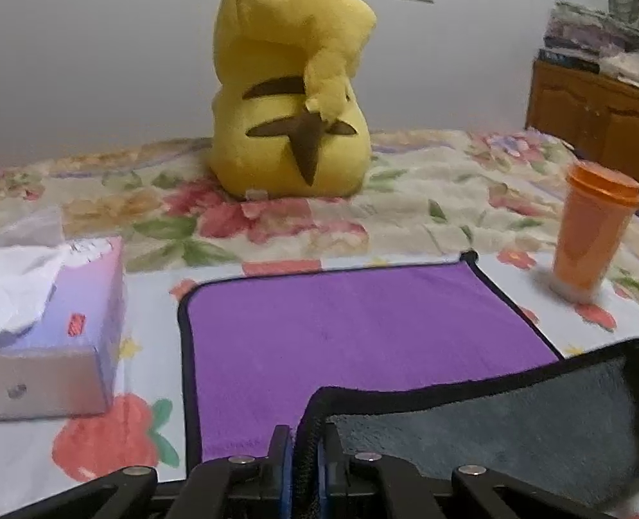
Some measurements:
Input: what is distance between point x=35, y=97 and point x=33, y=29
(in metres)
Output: 0.239m
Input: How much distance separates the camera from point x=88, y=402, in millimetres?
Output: 260mm
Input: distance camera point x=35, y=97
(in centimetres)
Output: 132.9cm
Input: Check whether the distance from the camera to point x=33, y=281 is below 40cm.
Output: Yep
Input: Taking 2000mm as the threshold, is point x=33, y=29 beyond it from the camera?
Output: Nope
